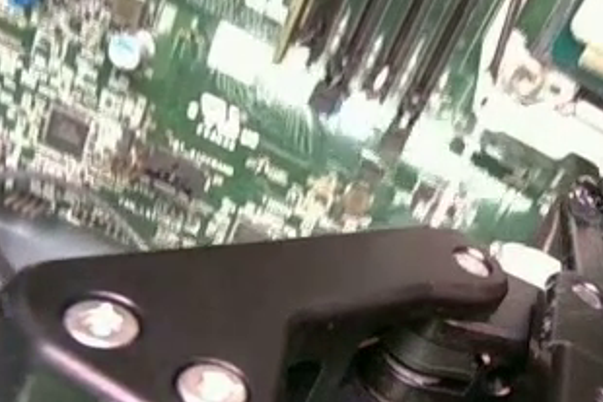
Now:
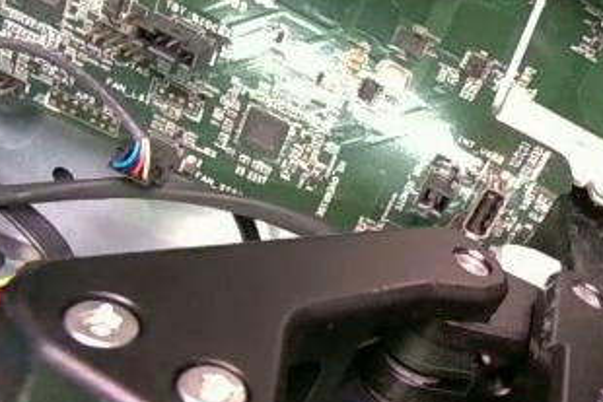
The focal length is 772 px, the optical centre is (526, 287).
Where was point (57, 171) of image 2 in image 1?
hidden
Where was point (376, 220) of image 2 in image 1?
hidden
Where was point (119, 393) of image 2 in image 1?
on the gripper
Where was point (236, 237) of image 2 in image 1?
hidden
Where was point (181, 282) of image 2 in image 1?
on the gripper
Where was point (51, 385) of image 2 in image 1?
on the gripper
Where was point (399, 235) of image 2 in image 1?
on the gripper
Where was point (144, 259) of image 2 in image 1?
on the gripper
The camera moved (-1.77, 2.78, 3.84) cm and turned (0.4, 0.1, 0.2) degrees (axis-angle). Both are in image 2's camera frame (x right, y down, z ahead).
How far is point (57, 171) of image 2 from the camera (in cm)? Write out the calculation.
Match in image 1: hidden, so can't triangulate
Depth by eye ≈ 21.8 cm
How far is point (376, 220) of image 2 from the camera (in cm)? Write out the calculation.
Match in image 1: hidden, so can't triangulate
Depth by eye ≈ 20.8 cm
